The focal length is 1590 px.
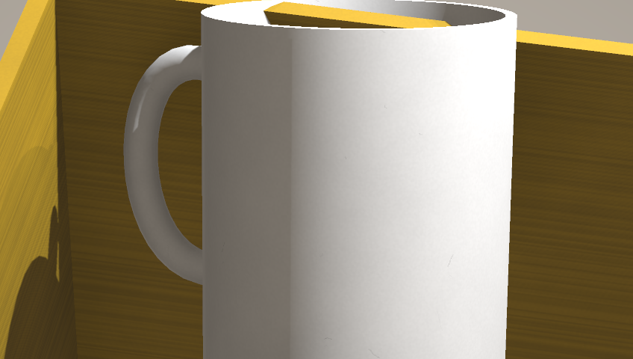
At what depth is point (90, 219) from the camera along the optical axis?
51.3 centimetres

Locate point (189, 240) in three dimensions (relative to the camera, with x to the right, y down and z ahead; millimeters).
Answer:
(-41, 20, 514)

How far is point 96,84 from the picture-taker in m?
0.475

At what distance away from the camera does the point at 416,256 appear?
395mm

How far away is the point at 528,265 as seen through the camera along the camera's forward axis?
0.502m

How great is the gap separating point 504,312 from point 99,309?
0.169m

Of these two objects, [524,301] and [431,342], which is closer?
[431,342]

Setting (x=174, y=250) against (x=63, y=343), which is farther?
(x=63, y=343)

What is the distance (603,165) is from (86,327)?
189 mm

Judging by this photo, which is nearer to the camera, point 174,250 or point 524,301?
point 174,250

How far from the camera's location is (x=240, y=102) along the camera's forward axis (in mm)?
397

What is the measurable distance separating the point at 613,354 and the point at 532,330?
0.028 m

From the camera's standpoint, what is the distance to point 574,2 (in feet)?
7.703

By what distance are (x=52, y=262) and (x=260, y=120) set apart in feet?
0.429

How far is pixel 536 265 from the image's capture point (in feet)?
1.647

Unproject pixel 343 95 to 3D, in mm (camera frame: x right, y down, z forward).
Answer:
(7, -20, 384)

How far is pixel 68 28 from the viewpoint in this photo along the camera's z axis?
1.518 feet
